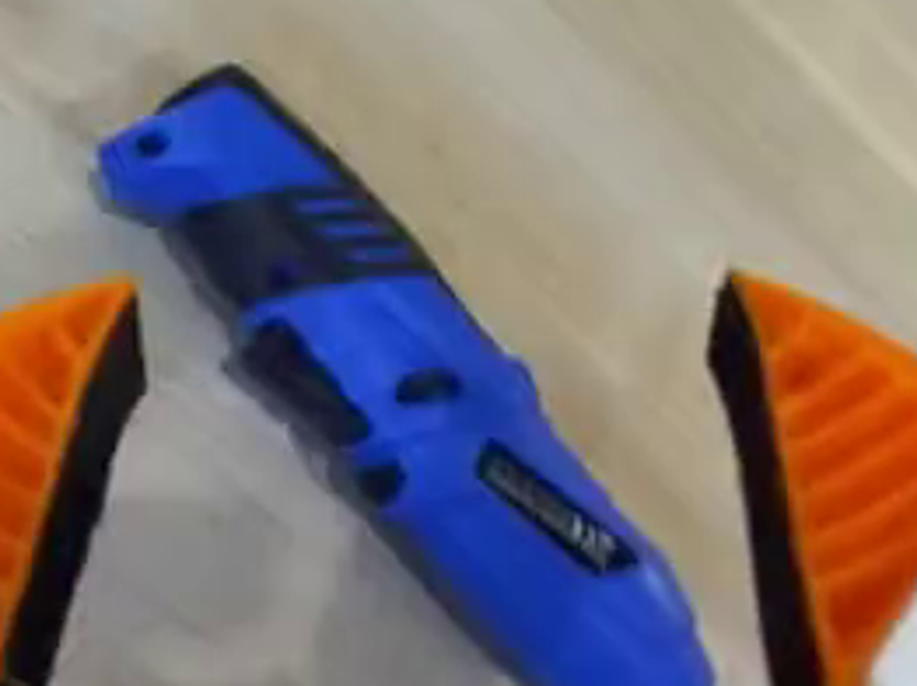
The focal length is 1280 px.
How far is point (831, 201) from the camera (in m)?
0.43
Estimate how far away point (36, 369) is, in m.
0.18
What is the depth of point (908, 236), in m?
0.45
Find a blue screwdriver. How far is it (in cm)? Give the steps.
Position in the image: (421, 428)
Edges: (350, 503), (517, 359)
Span in the image = √((517 - 350)² + (503 - 359)²) = 221 px
Actual span ≈ 5.3 cm
Distance = focal length · actual span / span in the image = 1280 · 5.3 / 221 = 30.7 cm
